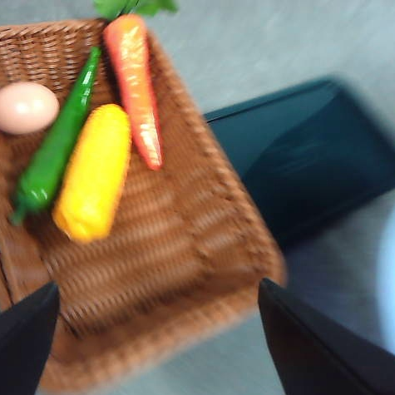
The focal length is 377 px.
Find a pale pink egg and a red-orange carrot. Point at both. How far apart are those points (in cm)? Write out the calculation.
Pale pink egg: pixel (23, 107), depth ~ 32.5 cm
Red-orange carrot: pixel (138, 83), depth ~ 35.0 cm
Gap in the image plane ~ 10.2 cm
Depth gap = 35.0 - 32.5 = 2.5 cm
Total distance = sqrt(gap in the image plane**2 + depth gap**2) = sqrt(10.2**2 + 2.5**2) = 10.5 cm
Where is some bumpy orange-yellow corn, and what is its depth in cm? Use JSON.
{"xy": [94, 182], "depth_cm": 29.6}
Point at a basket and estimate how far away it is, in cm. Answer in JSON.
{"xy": [162, 250], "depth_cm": 33.2}
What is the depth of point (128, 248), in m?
0.327
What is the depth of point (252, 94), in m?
0.455
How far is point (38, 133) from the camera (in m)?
0.352
